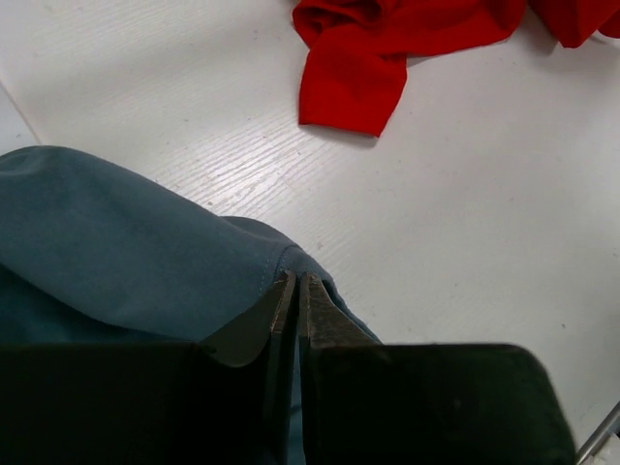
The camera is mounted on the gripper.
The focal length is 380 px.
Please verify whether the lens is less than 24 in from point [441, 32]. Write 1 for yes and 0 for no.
1
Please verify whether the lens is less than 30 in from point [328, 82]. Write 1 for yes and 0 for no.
1
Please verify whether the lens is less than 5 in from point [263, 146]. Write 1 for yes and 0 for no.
0
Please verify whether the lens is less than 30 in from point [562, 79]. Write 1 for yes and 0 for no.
1
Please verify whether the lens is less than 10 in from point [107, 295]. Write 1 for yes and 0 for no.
1
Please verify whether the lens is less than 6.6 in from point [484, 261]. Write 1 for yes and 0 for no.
0
